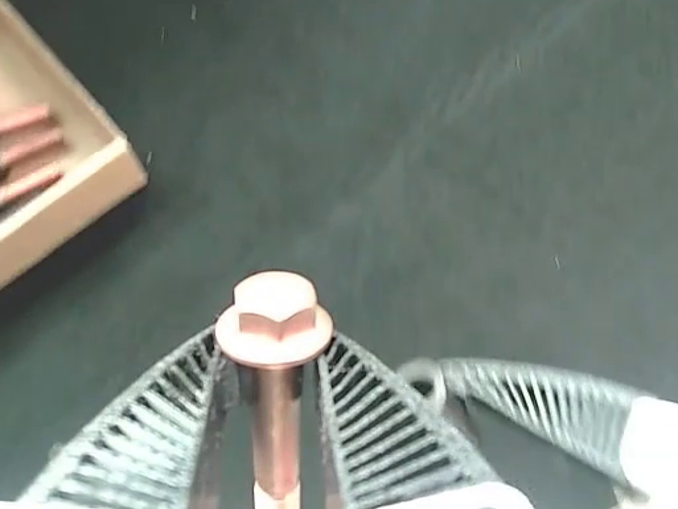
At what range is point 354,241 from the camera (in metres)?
0.29

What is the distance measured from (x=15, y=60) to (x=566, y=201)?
295 millimetres

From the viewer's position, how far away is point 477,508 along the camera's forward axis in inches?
3.09

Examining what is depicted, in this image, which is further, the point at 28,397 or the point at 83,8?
the point at 83,8

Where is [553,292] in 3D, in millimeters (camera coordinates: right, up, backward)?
(102, -18, -286)

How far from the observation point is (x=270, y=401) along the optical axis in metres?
0.12

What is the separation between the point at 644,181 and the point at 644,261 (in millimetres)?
42

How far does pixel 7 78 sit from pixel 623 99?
32.4 cm

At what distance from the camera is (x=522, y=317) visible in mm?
282

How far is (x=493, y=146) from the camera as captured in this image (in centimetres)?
31.0

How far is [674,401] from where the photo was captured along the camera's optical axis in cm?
27.3

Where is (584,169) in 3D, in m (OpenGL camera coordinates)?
(0.125, 0.043, -0.306)

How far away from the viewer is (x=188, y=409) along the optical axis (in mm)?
98

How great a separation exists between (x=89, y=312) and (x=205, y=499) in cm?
21.1

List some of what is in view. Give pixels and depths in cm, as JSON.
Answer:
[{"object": "copper bolt", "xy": [271, 389], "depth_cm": 11.6}]

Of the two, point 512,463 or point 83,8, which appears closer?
point 512,463

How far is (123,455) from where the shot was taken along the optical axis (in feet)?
0.29

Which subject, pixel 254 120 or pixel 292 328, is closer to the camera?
pixel 292 328
